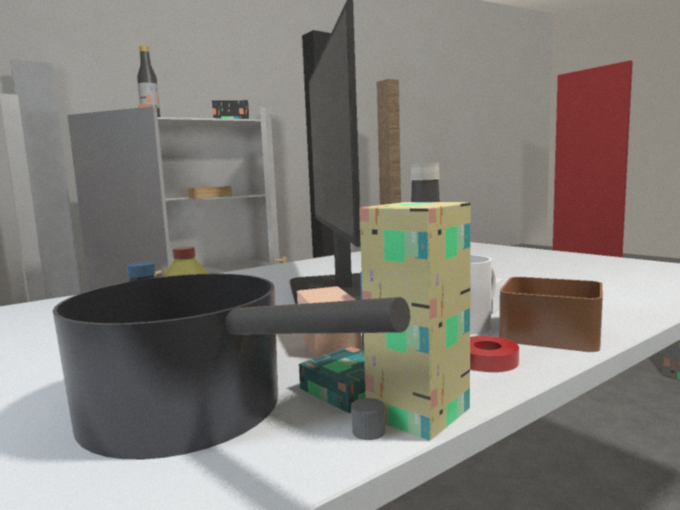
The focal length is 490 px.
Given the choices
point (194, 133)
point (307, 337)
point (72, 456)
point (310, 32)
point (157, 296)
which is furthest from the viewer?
point (310, 32)

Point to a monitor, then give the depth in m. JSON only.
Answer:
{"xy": [336, 155], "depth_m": 0.810}

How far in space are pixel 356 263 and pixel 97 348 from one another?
91.0 centimetres

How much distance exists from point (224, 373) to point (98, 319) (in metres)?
0.190

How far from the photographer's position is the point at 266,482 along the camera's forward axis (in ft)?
1.179

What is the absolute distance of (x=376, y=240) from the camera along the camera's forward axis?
412 millimetres

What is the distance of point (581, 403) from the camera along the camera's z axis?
171.8cm

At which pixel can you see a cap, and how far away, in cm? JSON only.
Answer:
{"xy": [368, 418], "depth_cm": 40.8}

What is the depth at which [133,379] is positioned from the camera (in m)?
0.383

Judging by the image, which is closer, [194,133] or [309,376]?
[309,376]

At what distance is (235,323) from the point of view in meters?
0.393

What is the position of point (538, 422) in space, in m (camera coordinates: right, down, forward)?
(0.651, 0.551, 1.597)

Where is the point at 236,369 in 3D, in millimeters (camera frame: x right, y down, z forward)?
(-88, 98, 417)

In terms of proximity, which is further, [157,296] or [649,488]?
[649,488]

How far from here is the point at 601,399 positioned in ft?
5.721

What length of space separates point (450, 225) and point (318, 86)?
2.211 feet

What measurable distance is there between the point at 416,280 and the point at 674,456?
144.5cm

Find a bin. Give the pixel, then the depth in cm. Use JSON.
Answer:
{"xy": [552, 313], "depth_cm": 59.9}

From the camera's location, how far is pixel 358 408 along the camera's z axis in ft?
1.366

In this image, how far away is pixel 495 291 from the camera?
30.18 inches
